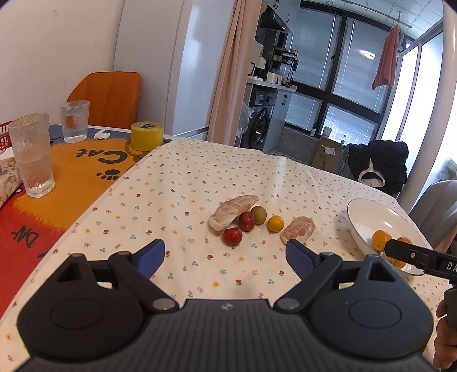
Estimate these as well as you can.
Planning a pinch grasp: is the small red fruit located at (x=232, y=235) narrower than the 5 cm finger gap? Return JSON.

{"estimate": true}

